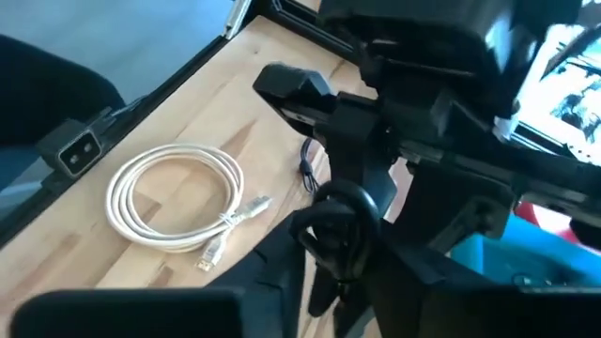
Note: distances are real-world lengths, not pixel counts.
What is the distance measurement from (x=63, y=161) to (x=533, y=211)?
2.122 feet

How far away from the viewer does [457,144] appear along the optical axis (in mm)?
119

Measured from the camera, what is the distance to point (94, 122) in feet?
1.104

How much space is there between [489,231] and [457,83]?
0.058 meters

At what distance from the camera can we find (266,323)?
46 mm

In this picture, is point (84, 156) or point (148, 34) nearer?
point (84, 156)

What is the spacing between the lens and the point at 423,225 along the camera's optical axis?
0.115 meters

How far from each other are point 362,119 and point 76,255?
0.332 metres

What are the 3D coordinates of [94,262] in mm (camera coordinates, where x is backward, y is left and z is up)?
(-308, 218, -96)

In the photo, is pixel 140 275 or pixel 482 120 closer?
pixel 482 120

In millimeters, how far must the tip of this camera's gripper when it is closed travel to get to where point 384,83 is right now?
61

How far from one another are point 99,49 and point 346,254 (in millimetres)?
1876

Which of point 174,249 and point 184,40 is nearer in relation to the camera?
point 174,249

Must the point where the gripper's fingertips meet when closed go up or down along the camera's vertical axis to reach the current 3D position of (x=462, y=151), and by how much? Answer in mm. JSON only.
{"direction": "up", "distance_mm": 25}

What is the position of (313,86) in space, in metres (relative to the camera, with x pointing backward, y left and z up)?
(-0.149, -0.003, 0.040)

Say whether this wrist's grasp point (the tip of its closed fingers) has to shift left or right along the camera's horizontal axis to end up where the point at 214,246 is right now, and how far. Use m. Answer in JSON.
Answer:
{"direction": "left", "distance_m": 0.114}

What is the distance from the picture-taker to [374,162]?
13.5 cm

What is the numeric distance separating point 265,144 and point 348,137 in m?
0.325

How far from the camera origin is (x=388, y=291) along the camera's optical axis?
76mm

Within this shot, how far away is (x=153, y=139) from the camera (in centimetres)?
39.9

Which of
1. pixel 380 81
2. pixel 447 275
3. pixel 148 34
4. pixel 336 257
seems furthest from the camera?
pixel 148 34

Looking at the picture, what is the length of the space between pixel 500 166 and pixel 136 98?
455 millimetres

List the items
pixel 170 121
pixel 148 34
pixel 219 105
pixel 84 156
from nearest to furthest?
pixel 84 156 → pixel 170 121 → pixel 219 105 → pixel 148 34

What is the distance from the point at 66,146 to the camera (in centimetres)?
30.8

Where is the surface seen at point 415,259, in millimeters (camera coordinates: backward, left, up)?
(-68, -24, -20)

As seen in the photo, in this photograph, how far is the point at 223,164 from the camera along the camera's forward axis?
1.270ft

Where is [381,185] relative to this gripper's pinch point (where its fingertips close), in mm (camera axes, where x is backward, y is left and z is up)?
(-35, -25, 11)
